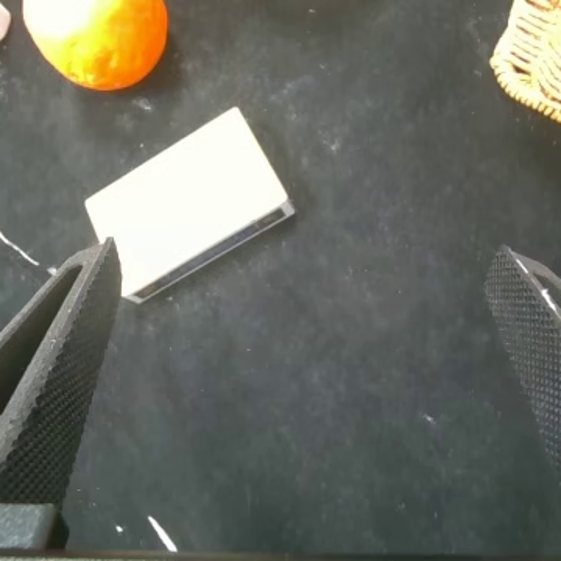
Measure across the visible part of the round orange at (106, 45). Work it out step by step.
Real size: about 6.7 cm
Endpoints: (36, 45), (164, 45)
Apparent size = 164 - 36 = 128 px
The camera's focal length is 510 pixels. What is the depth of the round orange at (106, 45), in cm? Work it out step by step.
Depth = focal length * real size / apparent size = 510 * 6.7 / 128 = 26.7 cm
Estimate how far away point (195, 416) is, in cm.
24.6
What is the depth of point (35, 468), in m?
0.082
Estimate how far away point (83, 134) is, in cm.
30.9
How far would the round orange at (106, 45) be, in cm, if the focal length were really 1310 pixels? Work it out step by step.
Depth = focal length * real size / apparent size = 1310 * 6.7 / 128 = 68.6 cm
